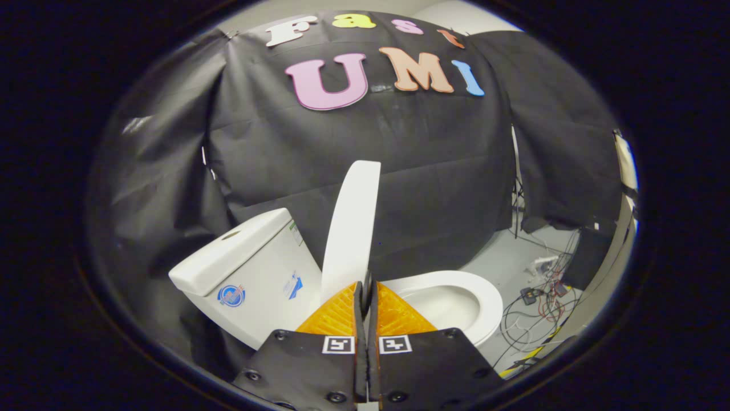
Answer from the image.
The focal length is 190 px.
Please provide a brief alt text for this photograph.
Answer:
Gripper facing a toilet with its lid raised
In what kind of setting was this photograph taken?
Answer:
An indoor space with dark sheeting hung as a backdrop
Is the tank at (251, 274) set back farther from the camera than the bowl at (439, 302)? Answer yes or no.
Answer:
no
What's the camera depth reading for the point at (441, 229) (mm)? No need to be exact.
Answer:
786
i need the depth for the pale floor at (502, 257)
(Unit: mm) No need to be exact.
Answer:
861
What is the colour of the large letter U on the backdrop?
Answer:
The large letter U is pink.
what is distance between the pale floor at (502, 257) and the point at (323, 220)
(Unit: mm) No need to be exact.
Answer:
995
